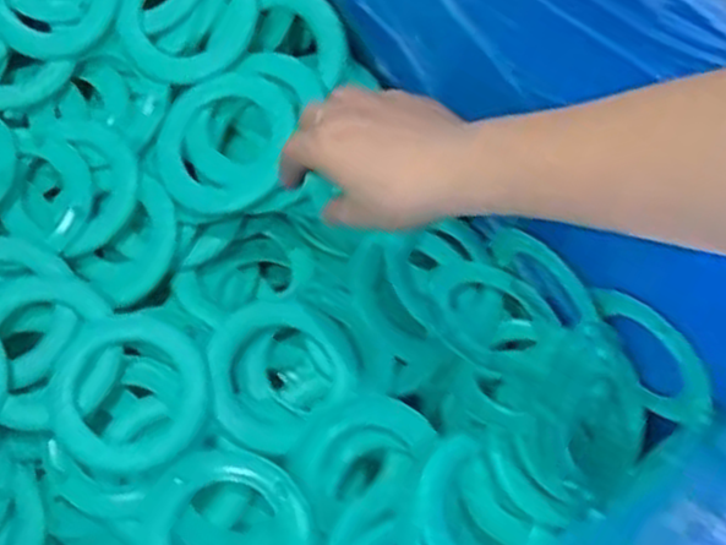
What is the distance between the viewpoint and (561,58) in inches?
20.80

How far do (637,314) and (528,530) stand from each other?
16.2 cm

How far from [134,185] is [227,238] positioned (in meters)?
0.08

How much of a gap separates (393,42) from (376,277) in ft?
0.53

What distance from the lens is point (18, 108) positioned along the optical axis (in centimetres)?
71.1

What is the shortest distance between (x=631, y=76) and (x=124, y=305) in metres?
0.37

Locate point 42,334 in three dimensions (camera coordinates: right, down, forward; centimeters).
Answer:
(-22.6, 4.4, 66.8)

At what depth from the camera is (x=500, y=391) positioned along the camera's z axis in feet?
2.15

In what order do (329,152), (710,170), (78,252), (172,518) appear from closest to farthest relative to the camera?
(710,170) < (329,152) < (172,518) < (78,252)

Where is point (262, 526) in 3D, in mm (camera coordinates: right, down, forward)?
(-65, 165, 623)

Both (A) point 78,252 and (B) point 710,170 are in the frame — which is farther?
(A) point 78,252

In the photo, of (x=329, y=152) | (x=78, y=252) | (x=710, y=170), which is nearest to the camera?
(x=710, y=170)

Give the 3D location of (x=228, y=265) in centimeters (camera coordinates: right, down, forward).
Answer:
(-9.9, -0.5, 70.9)

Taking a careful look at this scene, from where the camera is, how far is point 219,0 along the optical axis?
0.70 m

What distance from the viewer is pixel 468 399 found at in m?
0.66

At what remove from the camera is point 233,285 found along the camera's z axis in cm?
70.8

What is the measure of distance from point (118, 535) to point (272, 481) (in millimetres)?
108

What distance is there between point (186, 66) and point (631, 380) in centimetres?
38.9

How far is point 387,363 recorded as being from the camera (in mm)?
663

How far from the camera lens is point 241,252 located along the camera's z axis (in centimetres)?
71.7

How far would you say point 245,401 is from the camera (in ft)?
2.12

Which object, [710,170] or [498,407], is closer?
[710,170]
